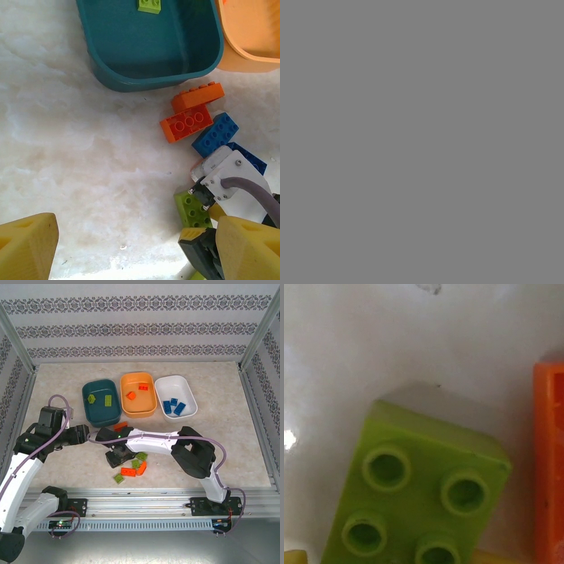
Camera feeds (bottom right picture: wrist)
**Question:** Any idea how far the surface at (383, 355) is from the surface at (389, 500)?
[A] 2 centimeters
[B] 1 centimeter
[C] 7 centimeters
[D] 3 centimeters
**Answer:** [D] 3 centimeters

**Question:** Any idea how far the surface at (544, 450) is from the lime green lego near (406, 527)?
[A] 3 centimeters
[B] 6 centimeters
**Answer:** [A] 3 centimeters

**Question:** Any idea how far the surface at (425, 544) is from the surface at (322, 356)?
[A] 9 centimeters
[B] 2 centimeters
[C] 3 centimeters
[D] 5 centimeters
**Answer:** [D] 5 centimeters

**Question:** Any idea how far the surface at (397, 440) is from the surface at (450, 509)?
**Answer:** 2 centimeters

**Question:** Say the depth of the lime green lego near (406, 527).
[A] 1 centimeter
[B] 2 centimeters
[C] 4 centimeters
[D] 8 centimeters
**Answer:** [D] 8 centimeters

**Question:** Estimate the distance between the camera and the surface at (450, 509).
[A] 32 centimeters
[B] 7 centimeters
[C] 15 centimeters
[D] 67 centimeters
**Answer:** [B] 7 centimeters

